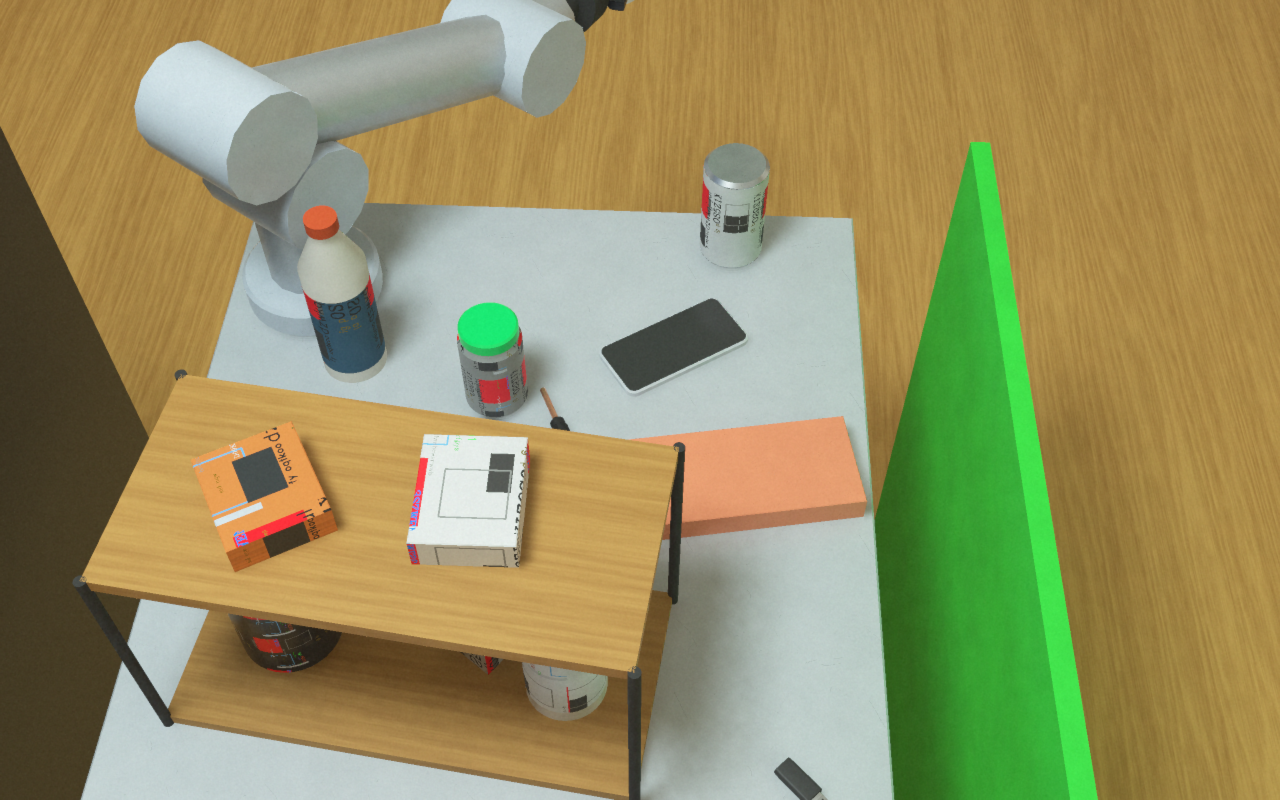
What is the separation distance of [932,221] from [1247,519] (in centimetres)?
73.8

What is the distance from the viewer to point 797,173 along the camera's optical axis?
8.288 feet

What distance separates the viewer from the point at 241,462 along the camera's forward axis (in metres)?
0.987

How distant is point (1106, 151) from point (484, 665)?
1.862 m

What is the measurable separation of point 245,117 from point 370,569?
0.420m

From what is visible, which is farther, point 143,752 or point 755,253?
point 755,253

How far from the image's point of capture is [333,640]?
115.8 cm

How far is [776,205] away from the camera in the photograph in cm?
247.6

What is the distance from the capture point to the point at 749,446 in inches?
50.45

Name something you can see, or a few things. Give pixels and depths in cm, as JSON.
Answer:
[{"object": "bottle", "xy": [340, 299], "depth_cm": 126.5}, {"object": "can", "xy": [733, 205], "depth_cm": 137.8}]

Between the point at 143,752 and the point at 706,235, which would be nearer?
the point at 143,752

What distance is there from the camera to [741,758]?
1.125 meters

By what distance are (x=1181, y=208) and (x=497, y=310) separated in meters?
1.649

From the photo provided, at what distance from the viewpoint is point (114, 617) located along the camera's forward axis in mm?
1812

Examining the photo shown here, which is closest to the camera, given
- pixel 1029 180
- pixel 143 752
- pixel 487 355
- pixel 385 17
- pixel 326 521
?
pixel 326 521

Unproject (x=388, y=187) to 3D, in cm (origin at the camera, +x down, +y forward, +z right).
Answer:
(-38.5, 250.2, -45.6)

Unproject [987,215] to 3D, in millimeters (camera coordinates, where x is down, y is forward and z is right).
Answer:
(-182, 1358, 342)

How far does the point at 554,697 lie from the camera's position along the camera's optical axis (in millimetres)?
1098
